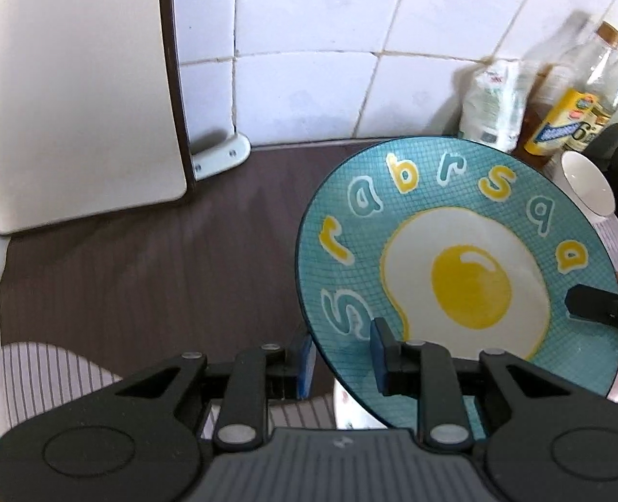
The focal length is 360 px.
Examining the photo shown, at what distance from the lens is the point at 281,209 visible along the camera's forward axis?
1.135ft

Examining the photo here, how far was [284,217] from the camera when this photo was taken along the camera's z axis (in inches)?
13.46

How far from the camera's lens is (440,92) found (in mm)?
380

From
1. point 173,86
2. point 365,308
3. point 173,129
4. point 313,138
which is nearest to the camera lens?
point 365,308

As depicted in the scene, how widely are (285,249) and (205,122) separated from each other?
157 mm

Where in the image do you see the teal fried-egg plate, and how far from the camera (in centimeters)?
[458, 256], 18.6 centimeters

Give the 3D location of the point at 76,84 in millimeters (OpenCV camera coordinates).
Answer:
(-183, -126, 214)

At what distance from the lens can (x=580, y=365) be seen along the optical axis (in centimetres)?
14.5

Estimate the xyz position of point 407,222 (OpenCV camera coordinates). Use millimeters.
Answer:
(51, -15, 186)

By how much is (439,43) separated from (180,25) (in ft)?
0.828

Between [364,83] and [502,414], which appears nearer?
[502,414]

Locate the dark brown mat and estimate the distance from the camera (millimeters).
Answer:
(142,276), 297 millimeters

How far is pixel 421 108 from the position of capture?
401 millimetres

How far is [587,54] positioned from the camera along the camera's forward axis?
30.8cm

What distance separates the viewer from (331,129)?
16.00 inches

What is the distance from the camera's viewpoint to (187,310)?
0.290 meters

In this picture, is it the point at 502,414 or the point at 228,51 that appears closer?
the point at 502,414

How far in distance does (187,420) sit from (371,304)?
0.347ft

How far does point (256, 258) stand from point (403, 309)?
0.179 m
